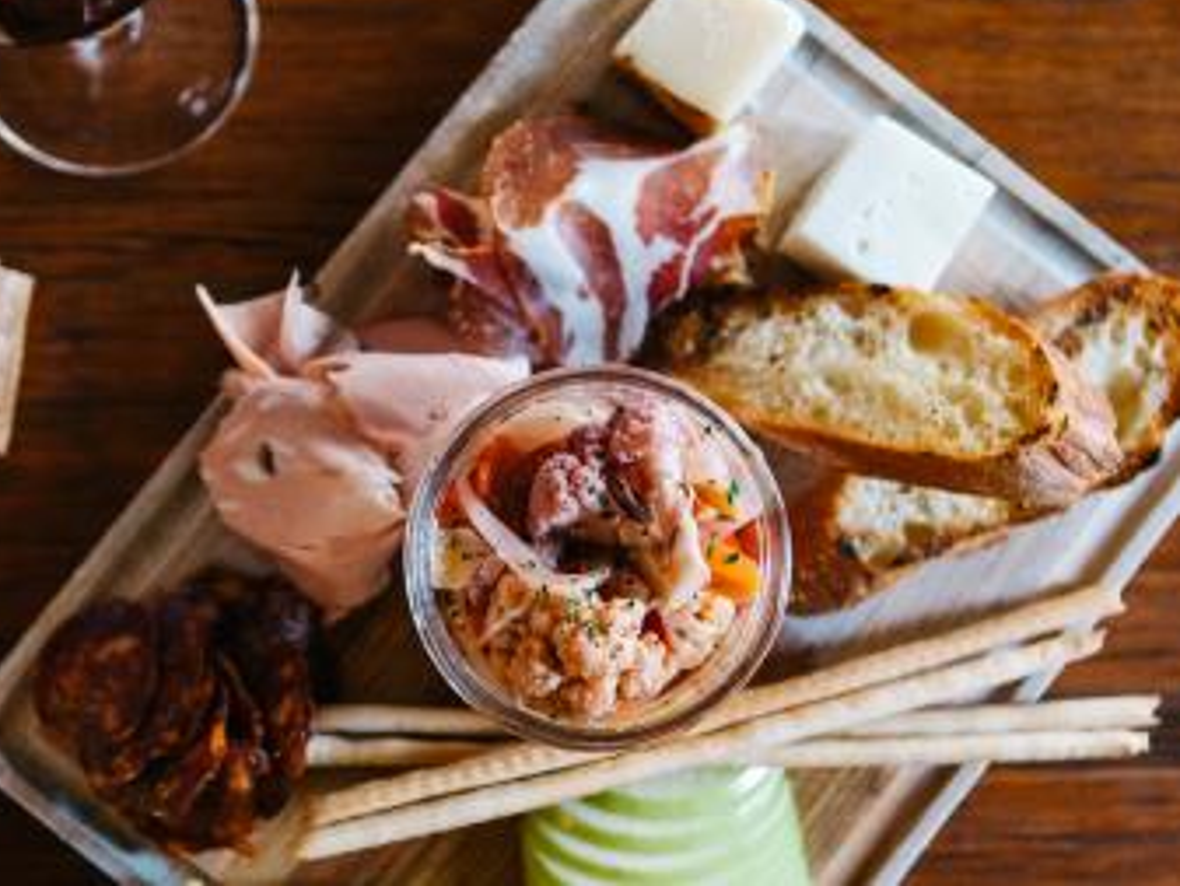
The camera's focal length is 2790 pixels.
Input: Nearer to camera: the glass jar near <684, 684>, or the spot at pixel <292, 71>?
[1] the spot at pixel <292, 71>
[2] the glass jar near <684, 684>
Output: 2
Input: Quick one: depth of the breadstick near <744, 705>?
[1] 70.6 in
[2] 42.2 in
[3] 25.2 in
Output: 3
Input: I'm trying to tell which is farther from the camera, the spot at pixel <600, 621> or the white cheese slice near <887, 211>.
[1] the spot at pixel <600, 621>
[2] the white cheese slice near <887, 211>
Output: 2
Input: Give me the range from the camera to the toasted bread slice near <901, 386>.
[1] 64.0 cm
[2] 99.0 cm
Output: 1
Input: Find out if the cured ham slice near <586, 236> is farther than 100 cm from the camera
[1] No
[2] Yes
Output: 1
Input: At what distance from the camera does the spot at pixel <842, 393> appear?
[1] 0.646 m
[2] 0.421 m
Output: 1
